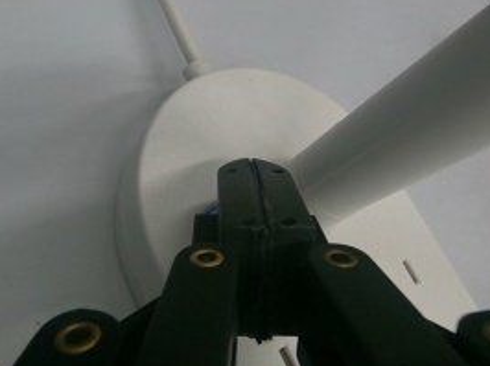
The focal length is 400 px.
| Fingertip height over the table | 1.4 inches |
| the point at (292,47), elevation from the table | 0.0 inches |
